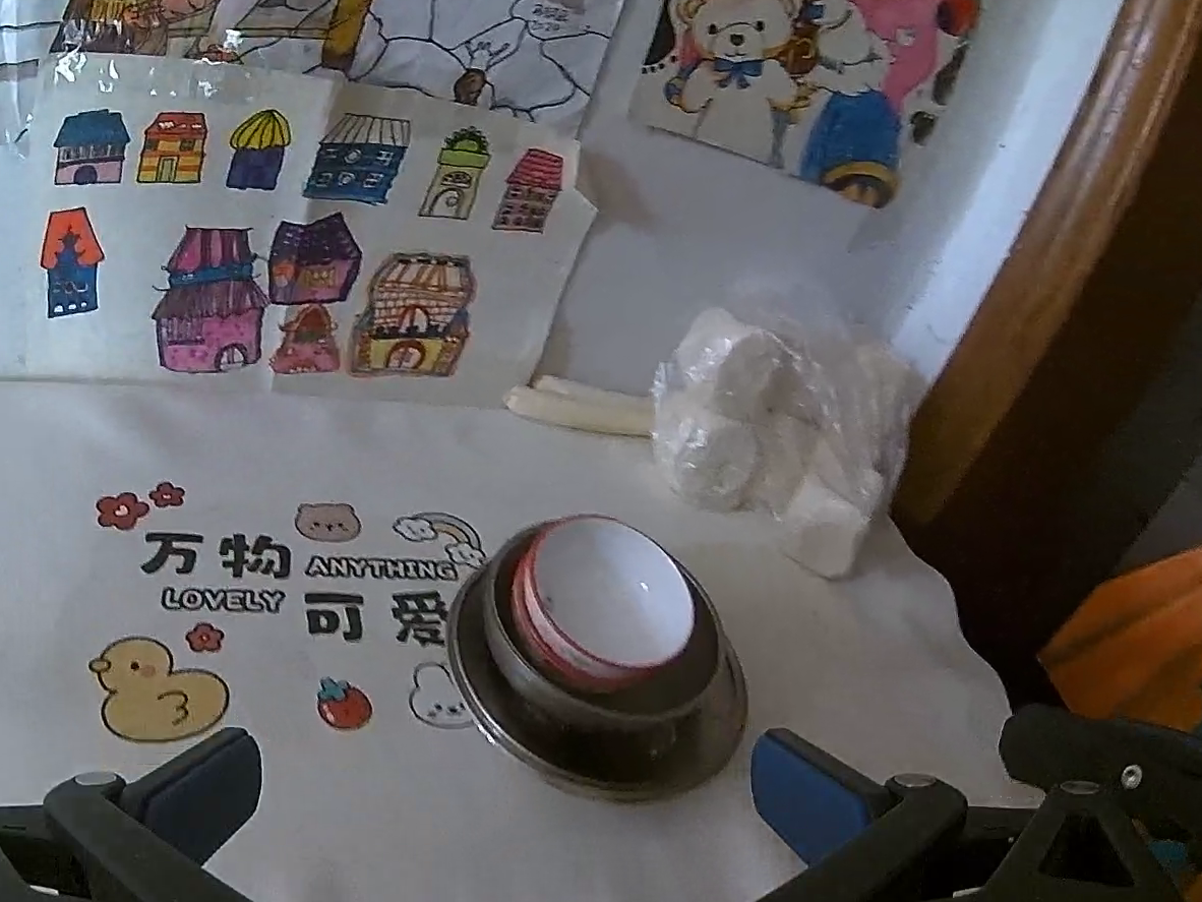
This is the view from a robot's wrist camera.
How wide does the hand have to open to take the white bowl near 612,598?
9.1 cm
